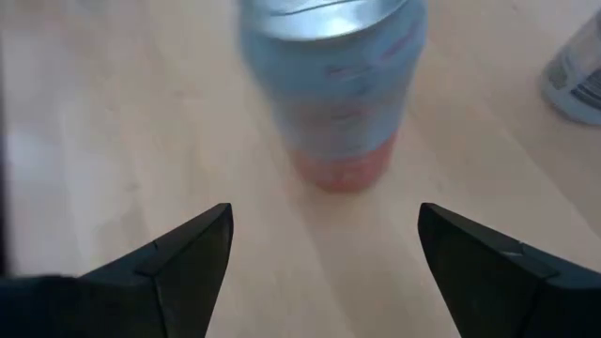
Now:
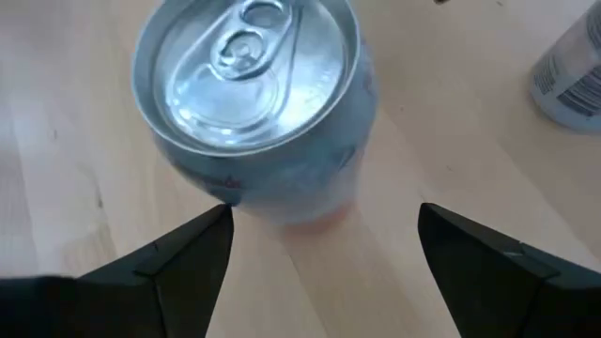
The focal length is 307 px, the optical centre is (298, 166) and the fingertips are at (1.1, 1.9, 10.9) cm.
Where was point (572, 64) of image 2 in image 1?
[583, 60]
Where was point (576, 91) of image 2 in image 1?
[587, 85]
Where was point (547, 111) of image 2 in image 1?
[560, 105]
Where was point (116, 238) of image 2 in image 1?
[149, 219]
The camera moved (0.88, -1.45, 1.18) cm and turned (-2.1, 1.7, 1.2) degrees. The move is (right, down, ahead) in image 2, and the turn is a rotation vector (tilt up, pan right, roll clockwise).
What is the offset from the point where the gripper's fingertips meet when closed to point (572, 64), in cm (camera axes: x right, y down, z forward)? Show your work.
Same point in image 1: (583, 60)
Lens distortion: small
Without the rotation = (583, 60) rotated by (2.1, -1.7, -1.2) degrees = (568, 44)
Shift in y = 44 - 64 = -20 px
Pixels from centre = 44 - 166 = -122 px
Depth = (focal length * move down - pixels from centre * move ahead) / shift = (307 * (-1.45) - (-122) * 1.18) / (-20) = (-445.15 - (-143.96)) / (-20) = -301.19 / (-20) = 15.1 cm
Right of the camera: about 13.7 cm
Down from the camera: about -5.1 cm
From the fingertips = (right, down, depth) - fingertips = (13.7, -5.1, 15.1) - (1.1, 1.9, 10.9) = (12.6, -7.0, 4.2) cm
Between the fingers? no
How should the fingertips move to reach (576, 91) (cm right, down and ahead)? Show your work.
Same point in image 1: (587, 85)
Lens distortion: small
Without the rotation = (587, 85) rotated by (2.1, -1.7, -1.2) degrees = (571, 69)
Shift in y = 69 - 91 = -22 px
Pixels from centre = 69 - 166 = -97 px
Depth = (focal length * move down - pixels from centre * move ahead) / shift = (307 * (-1.45) - (-97) * 1.18) / (-22) = (-445.15 - (-114.46)) / (-22) = -330.69 / (-22) = 15.0 cm
Right of the camera: about 13.8 cm
Down from the camera: about -3.7 cm
From the fingertips = (right, down, depth) - fingertips = (13.8, -3.7, 15.0) - (1.1, 1.9, 10.9) = (12.7, -5.6, 4.1) cm
Between the fingers? no
